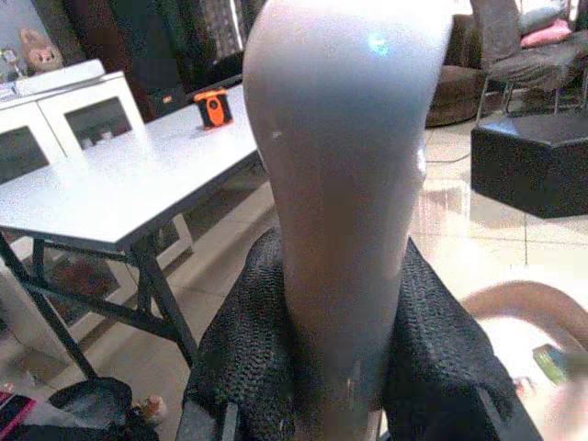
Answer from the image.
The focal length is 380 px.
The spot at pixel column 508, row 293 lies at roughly 57.4 centimeters from the camera.
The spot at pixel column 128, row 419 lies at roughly 86.5 centimeters from the camera.
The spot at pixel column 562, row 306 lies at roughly 54.0 centimeters from the camera.
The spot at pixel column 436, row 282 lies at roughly 6.7 centimeters from the camera.
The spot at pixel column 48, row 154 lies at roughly 120.8 centimeters from the camera.
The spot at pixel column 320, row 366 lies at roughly 6.3 centimeters from the camera.
